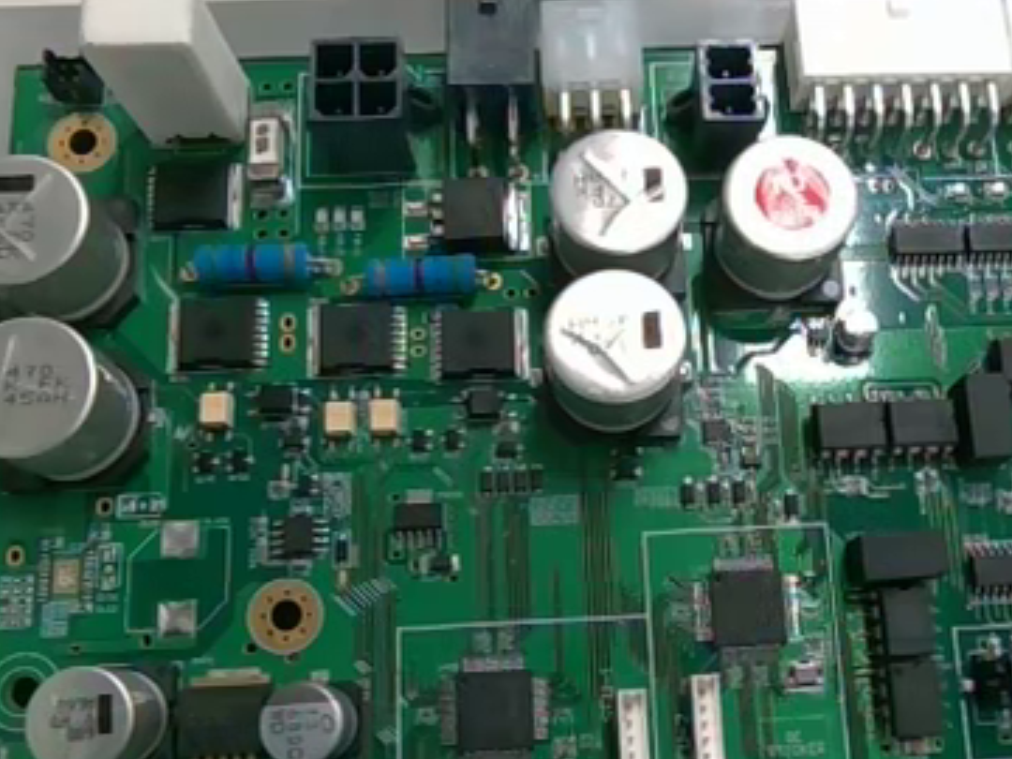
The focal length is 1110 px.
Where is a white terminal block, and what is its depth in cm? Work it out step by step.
Pixel: (161, 57)
Edges: (88, 61), (237, 61)
Size in pixels = 237 - 88 = 149 px
Real size ≈ 2.0 cm
Distance from the camera = focal length × real size / size in pixels = 1110 × 2.0 / 149 = 14.9 cm
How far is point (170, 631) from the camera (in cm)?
14.0
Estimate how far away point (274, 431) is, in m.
0.15
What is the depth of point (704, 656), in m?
0.14
